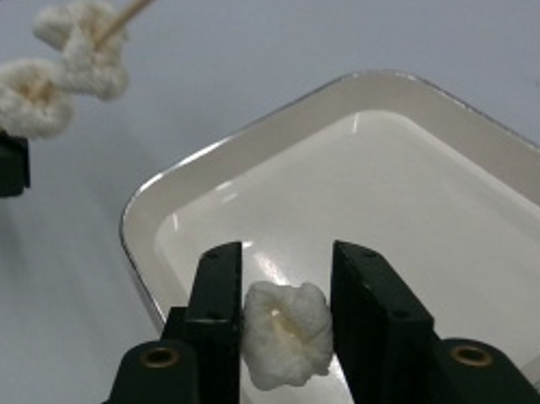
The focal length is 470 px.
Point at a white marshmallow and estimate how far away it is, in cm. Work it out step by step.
Location: (288, 342)
Edge pixels: (287, 286), (287, 383)
Size in the image = 383 - 286 = 97 px
Actual size ≈ 1.8 cm
Distance = focal length × actual size / size in the image = 470 × 1.8 / 97 = 8.7 cm
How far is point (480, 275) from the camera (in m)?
0.164
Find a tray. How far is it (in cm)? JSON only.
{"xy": [376, 167], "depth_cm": 20.6}
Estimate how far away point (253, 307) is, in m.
0.088
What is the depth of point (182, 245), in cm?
20.1
